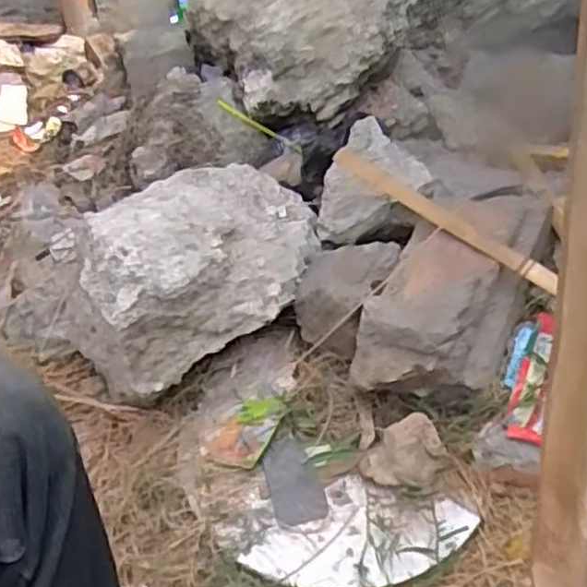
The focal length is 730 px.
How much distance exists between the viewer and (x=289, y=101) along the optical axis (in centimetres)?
113.7

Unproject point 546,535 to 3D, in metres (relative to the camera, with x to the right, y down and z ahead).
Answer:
(0.110, 0.105, 0.324)

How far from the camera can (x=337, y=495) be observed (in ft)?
2.840

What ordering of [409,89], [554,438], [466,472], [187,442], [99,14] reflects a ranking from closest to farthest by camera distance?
[554,438] → [466,472] → [187,442] → [409,89] → [99,14]

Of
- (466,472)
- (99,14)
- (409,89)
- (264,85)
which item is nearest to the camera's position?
(466,472)

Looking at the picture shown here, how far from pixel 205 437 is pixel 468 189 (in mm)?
511

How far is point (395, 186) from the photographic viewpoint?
1.000m

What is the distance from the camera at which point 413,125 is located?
125.0cm

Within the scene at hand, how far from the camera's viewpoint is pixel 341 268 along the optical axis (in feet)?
3.011

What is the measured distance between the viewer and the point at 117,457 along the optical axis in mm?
918

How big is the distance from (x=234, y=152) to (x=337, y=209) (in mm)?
249

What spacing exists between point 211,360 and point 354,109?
1.667 feet

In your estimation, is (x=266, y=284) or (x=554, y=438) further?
(x=266, y=284)

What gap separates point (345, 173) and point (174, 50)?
1.726ft

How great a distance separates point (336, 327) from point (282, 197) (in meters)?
0.244

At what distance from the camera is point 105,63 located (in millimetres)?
1473

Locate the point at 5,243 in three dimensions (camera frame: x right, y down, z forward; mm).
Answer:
(-458, -80, 1159)

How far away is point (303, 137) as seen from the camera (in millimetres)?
1205

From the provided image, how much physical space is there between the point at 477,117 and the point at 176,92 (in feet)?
1.650

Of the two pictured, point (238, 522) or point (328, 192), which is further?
point (328, 192)

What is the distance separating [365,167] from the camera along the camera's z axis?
3.378 ft

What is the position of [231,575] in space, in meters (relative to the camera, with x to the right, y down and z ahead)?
(-0.067, 0.303, 0.805)

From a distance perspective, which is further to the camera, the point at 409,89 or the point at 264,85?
the point at 409,89
